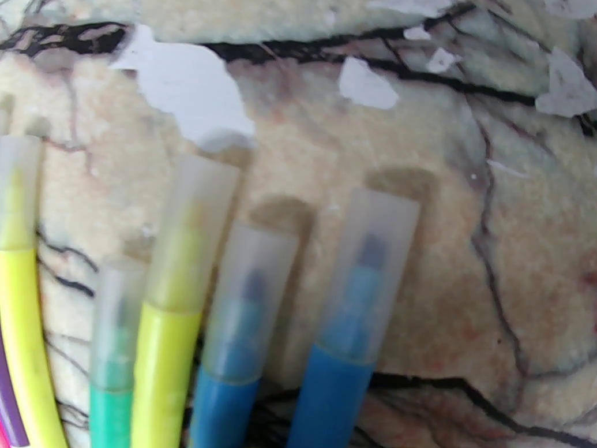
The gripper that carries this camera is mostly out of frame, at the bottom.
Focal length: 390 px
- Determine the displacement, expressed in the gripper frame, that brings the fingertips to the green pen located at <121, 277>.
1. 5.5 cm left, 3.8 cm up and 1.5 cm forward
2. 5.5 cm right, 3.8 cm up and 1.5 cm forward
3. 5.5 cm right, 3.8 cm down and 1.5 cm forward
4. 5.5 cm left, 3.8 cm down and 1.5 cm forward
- 1.
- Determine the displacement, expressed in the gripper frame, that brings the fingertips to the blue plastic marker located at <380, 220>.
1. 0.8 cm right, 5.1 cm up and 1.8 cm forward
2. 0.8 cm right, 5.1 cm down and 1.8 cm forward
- 1.
